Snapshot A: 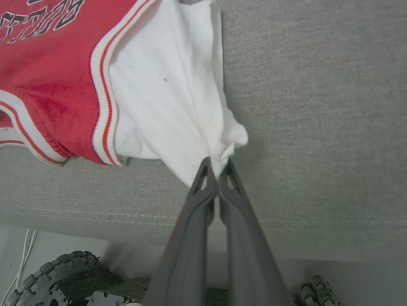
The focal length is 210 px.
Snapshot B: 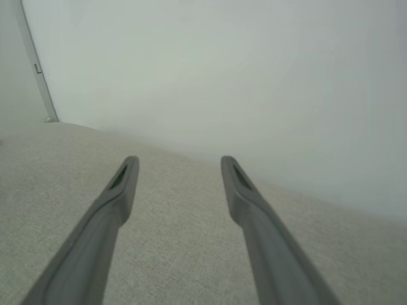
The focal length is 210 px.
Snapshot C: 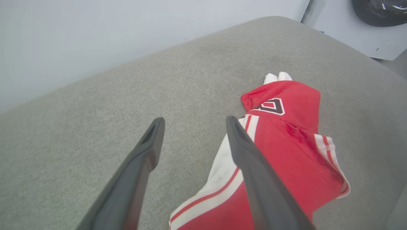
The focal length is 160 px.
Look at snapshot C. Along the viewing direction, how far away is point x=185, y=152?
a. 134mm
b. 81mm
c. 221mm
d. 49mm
c
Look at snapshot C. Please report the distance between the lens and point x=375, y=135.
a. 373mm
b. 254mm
b
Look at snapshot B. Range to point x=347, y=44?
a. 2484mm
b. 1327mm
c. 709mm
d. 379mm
d
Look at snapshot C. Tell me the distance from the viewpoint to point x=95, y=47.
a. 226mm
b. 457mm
b
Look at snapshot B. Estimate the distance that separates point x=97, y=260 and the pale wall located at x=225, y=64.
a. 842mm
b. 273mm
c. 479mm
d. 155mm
c
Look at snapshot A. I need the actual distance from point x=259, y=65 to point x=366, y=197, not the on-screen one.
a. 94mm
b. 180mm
a
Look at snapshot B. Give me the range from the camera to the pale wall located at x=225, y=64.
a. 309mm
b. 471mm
b
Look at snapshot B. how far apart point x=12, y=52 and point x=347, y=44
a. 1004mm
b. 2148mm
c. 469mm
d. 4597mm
a
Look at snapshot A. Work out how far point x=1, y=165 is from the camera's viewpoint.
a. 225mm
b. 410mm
a
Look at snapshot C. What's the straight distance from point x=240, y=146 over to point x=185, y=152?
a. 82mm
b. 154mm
b
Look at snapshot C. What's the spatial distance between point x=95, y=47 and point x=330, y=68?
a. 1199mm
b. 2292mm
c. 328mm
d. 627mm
d
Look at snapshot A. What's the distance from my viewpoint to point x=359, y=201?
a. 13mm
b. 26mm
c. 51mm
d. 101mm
d
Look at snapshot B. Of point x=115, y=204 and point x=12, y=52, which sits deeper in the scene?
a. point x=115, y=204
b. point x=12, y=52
b
